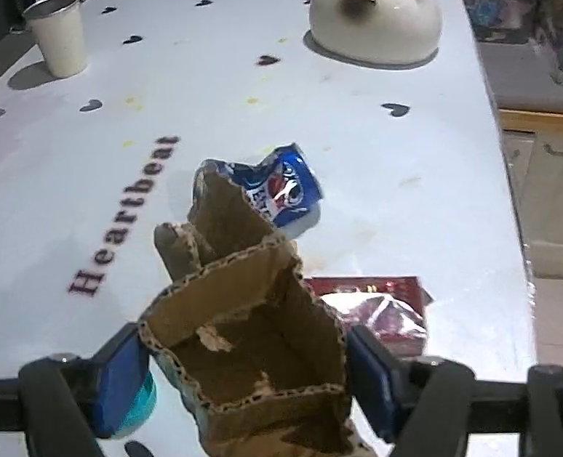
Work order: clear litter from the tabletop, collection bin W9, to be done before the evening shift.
Prompt: Of the red packet at (374, 302) and the can at (284, 193), which has the smaller depth? Tell me briefly.
Response: The red packet is nearer the lens.

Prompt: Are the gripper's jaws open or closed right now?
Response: Open, around the cardboard

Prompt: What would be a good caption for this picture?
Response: A gripper reaches around a torn piece of cardboard on a white table scattered with litter.

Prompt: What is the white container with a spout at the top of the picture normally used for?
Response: Holding and pouring drinks

Prompt: Find the depth of pixel (210, 232). Answer in millimetres. Tell me briefly.
Response: Its depth is about 171 mm.

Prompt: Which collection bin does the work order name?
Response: The work order names collection bin W9.

Prompt: Pixel (561, 221) to the can at (284, 193), how far? Answer in millimetres. Tell me briefly.
Response: I get 992 mm.

Prompt: In three-dimensional space, how far apart are the red packet at (374, 302) and pixel (134, 442)? Answer in millimetres. Tell me briefly.
Response: Somewhere around 185 mm.

